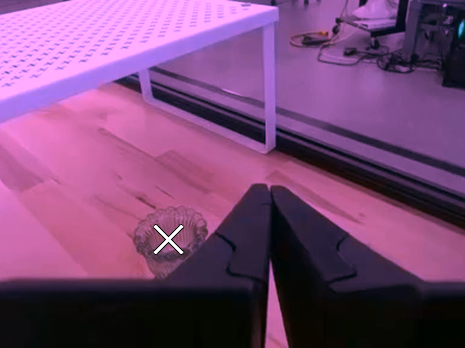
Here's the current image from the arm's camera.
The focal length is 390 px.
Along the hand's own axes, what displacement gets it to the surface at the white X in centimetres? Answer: 4.6 centimetres left, then 7.5 centimetres down, then 8.5 centimetres forward
